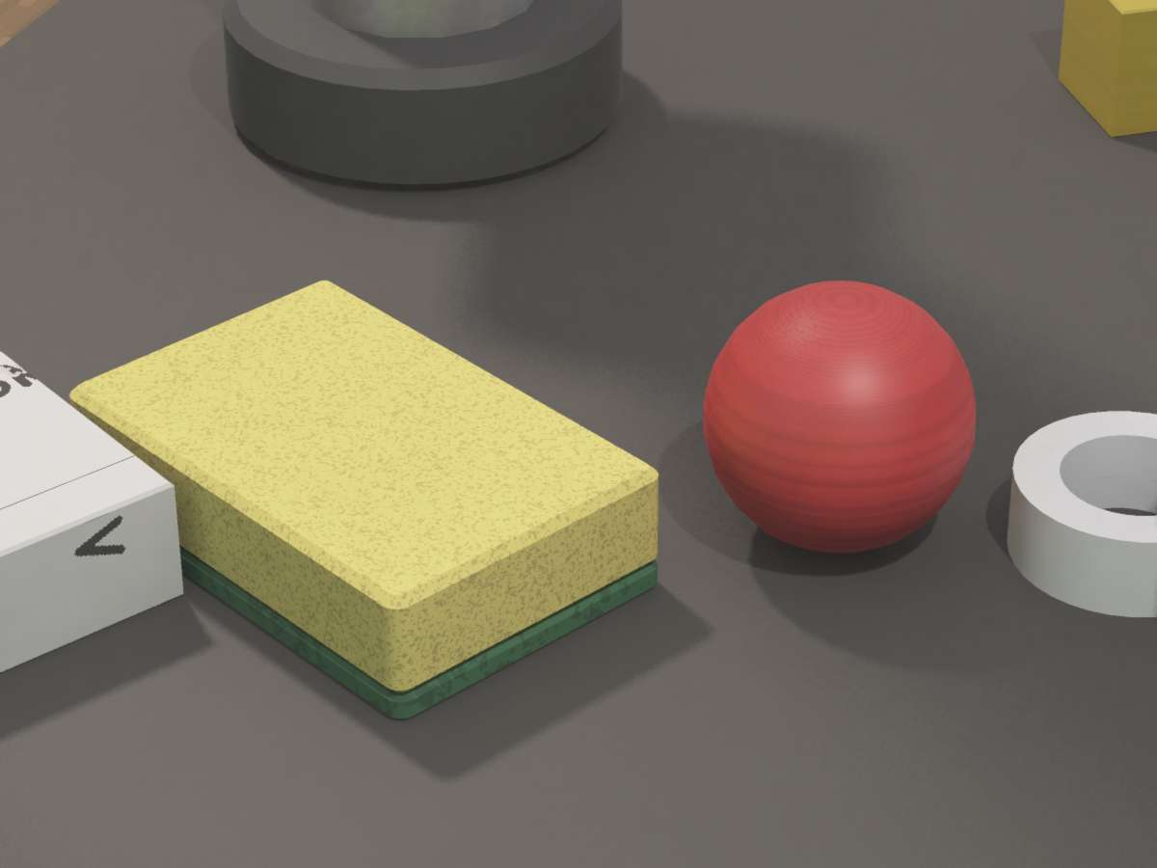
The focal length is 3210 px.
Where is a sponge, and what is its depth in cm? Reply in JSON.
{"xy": [380, 495], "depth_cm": 66.0}
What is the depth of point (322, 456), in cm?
67.3
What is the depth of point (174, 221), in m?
0.82
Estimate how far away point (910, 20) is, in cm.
92.6
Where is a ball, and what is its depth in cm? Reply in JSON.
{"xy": [840, 417], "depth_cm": 65.7}
